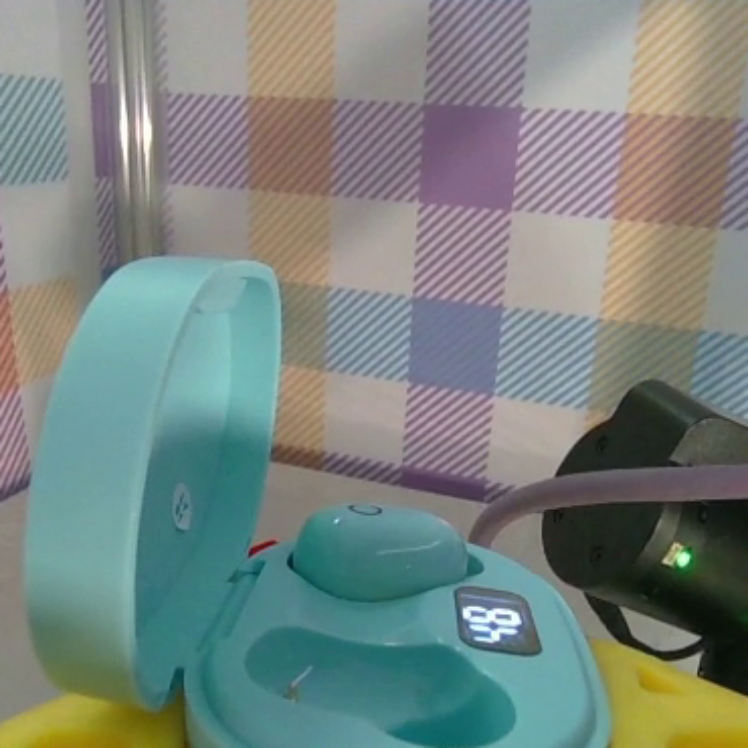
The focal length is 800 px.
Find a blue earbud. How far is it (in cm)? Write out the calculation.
Location: (364, 552)
Edges: (294, 551), (465, 551)
Size in the image = 465 - 294 = 171 px
Actual size: about 2.0 cm
Distance = focal length * actual size / size in the image = 800 * 2.0 / 171 = 9.4 cm
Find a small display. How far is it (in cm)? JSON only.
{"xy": [494, 619], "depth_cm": 8.4}
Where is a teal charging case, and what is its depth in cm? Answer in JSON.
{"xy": [395, 700], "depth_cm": 7.3}
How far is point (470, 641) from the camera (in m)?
0.078
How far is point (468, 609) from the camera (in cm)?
8.5
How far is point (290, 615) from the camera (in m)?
0.080
